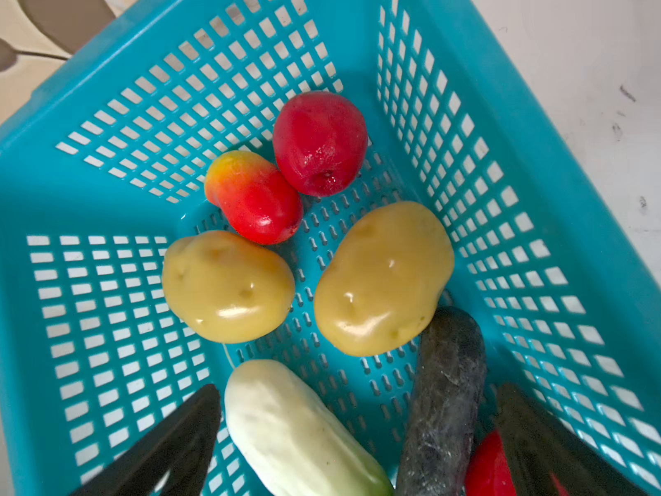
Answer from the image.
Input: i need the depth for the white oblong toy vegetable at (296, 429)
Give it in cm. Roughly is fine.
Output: 16 centimetres
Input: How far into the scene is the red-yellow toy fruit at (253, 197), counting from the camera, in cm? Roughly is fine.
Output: 19 centimetres
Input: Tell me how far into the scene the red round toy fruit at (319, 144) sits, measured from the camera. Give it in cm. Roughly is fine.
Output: 16 centimetres
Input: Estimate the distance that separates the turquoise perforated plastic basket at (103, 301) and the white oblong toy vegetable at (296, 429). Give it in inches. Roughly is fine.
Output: 6 inches
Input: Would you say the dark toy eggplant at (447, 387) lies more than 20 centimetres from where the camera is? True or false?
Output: False
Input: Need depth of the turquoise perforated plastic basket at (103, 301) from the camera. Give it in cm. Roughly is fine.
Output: 19 centimetres
